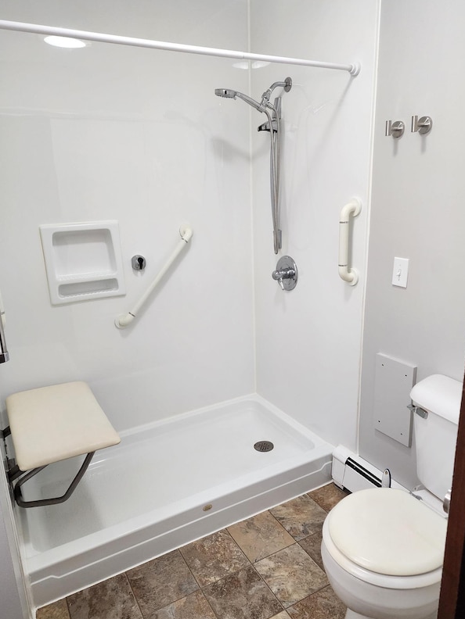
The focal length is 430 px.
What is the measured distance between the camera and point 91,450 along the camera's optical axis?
1.57 meters

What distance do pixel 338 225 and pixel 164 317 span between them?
106 cm

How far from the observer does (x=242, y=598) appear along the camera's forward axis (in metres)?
1.54

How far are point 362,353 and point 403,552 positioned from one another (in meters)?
0.85

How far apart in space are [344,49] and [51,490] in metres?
2.36

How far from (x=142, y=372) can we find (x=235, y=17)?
1.95 metres

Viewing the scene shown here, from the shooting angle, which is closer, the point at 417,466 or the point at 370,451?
the point at 417,466

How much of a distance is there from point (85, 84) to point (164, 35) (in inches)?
18.5

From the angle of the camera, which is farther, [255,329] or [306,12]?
[255,329]

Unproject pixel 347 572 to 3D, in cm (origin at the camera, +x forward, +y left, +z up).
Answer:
(117, -32, -72)

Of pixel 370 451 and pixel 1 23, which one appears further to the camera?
pixel 370 451

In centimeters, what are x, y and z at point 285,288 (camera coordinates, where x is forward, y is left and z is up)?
(230, -29, 12)

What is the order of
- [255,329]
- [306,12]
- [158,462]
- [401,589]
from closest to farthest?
[401,589]
[306,12]
[158,462]
[255,329]

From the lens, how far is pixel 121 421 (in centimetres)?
237

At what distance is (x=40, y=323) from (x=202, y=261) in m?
0.91

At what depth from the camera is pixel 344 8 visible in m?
1.67

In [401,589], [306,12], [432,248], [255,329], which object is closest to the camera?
[401,589]

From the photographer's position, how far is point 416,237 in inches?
61.1

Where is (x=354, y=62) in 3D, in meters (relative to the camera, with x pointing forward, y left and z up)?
(1.68, -0.48, 0.98)

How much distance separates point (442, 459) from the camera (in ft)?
4.57

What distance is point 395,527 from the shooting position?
4.17 ft

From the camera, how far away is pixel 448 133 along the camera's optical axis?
1.38 meters

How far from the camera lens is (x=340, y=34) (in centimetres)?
171
